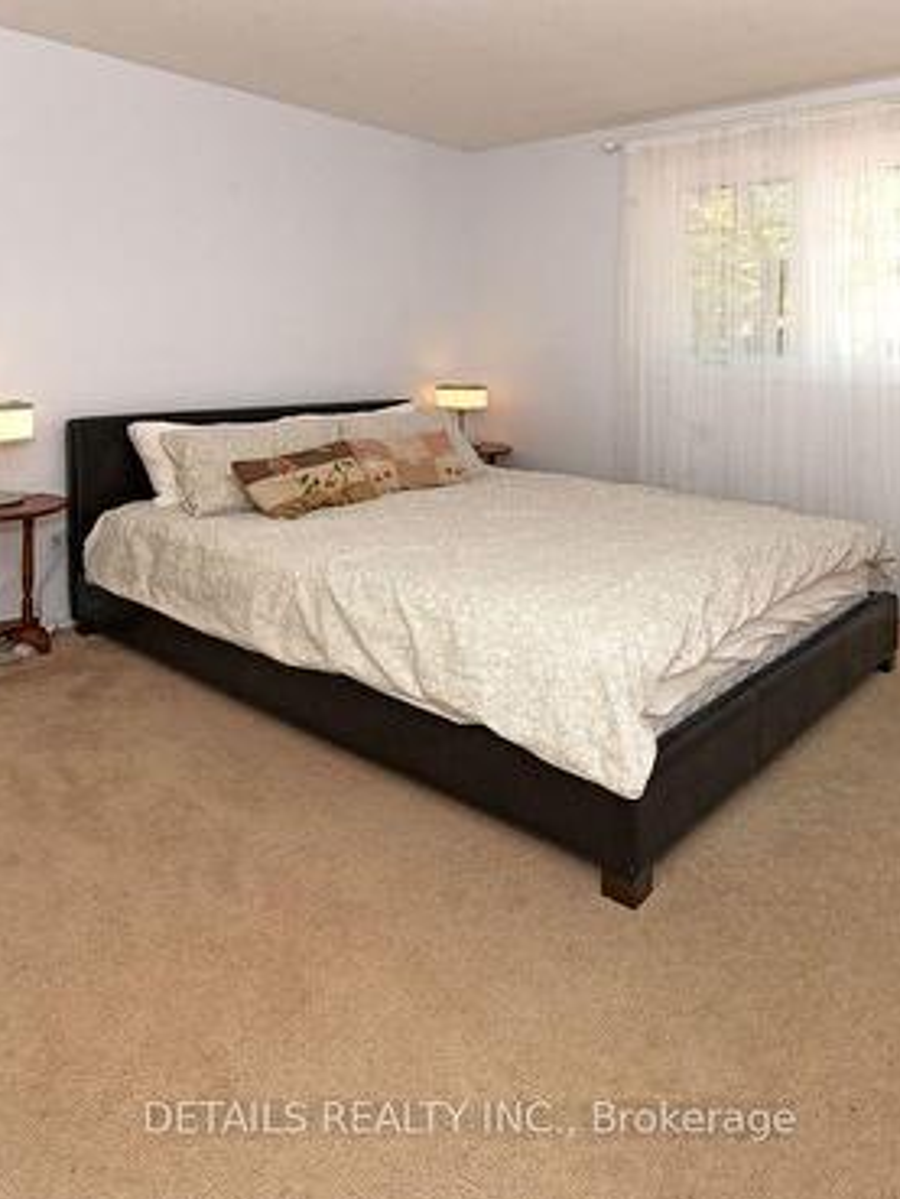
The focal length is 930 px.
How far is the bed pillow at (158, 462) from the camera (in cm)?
395.9
